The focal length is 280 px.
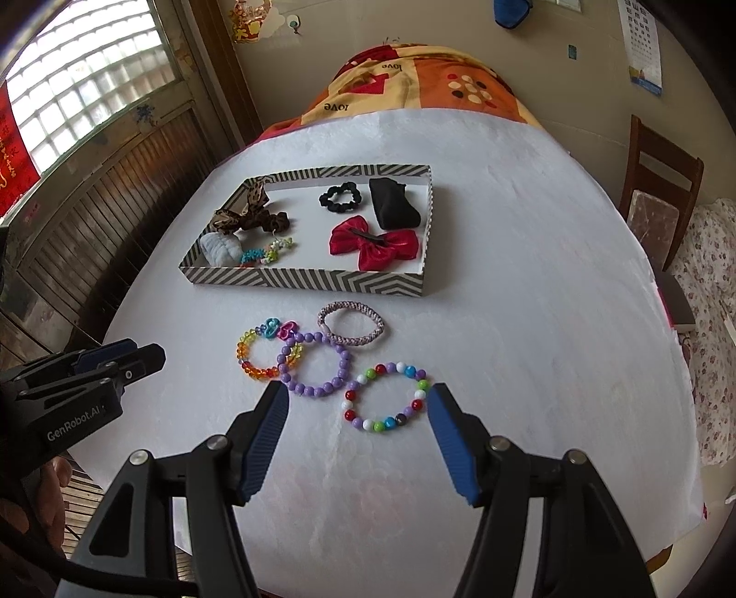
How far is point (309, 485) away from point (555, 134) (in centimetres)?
103.9

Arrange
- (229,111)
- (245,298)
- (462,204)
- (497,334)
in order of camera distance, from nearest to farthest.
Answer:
(497,334)
(245,298)
(462,204)
(229,111)

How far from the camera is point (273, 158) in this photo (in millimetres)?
497

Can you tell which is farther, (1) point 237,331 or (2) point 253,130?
(2) point 253,130

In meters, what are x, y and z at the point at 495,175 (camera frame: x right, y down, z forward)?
(0.233, -0.230, 0.387)

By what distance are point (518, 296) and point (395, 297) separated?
13.4 centimetres

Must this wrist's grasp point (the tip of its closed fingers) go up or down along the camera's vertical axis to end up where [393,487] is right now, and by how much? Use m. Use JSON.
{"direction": "down", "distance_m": 0.100}

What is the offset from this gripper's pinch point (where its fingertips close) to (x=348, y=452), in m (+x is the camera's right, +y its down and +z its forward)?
(-0.007, 0.077, 0.083)

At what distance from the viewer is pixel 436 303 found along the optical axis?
0.906ft

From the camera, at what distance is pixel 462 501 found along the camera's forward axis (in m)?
0.173

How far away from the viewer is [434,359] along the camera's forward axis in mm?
244

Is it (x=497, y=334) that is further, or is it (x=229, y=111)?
(x=229, y=111)

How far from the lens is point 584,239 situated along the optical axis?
0.292 meters

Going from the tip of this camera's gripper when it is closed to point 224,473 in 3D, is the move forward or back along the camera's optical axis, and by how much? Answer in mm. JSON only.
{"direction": "back", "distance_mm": 64}

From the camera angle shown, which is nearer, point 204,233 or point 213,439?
point 213,439

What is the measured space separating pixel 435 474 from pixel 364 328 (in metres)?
0.150

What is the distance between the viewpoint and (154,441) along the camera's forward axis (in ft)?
0.774

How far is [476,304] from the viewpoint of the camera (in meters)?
0.268

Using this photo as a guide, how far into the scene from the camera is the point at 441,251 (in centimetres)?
31.4

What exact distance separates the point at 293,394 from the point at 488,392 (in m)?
0.175

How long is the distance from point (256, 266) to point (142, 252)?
1.356 feet

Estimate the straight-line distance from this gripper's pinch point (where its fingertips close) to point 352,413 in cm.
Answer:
10.5

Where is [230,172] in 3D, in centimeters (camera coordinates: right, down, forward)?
(-28.1, -31.9, 53.0)

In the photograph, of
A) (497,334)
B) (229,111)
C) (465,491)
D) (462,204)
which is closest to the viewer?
(465,491)

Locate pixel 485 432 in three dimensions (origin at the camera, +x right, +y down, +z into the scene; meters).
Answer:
(0.043, 0.039, 0.080)

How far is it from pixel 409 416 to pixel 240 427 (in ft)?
0.540

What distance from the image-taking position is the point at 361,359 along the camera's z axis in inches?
10.14
